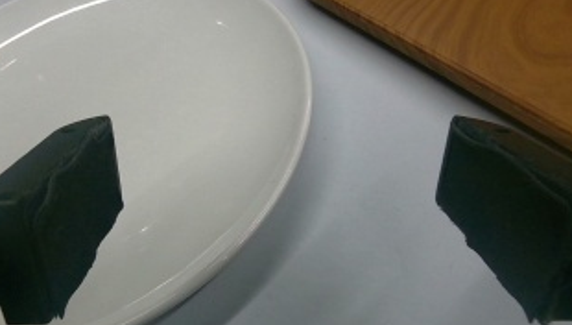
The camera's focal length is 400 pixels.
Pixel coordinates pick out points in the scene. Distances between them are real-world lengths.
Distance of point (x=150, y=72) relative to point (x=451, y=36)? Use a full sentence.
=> The real-world distance between point (x=451, y=36) and point (x=150, y=72) is approximately 141 mm.
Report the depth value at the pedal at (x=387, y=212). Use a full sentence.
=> I can't tell, because I don't see any pedal.
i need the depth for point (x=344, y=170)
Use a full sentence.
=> The camera sees point (x=344, y=170) at a depth of 152 mm.
